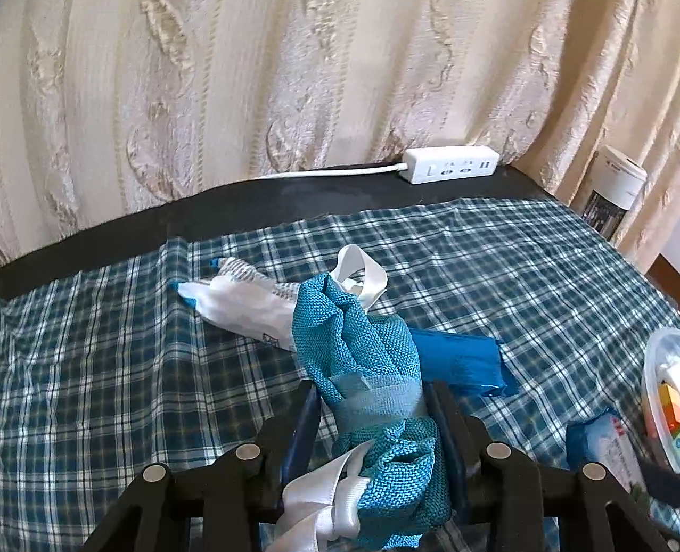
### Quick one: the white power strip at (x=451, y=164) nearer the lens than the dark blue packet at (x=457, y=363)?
Nope.

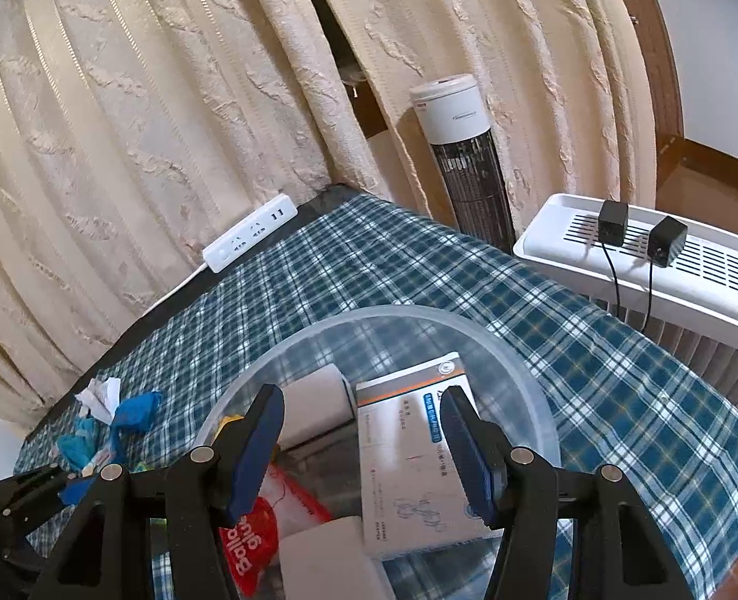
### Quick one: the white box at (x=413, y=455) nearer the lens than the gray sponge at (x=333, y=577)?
Nope.

